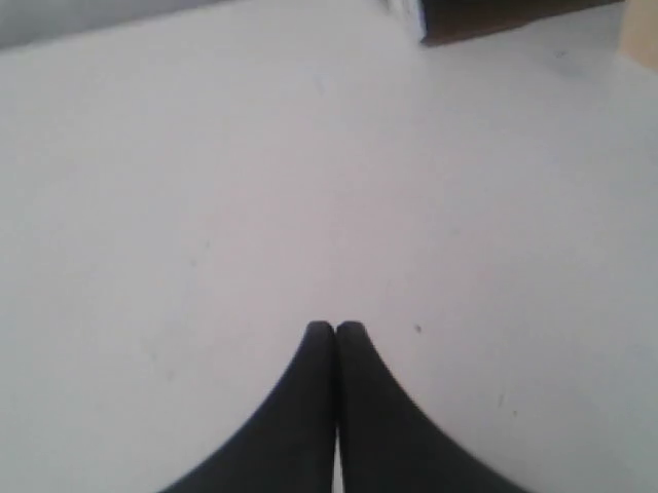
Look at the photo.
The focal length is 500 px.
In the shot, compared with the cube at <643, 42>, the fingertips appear lower.
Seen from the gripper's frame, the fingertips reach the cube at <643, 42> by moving 25.3 cm right, 6.4 cm up and 33.7 cm forward.
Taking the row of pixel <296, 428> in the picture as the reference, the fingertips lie above it.
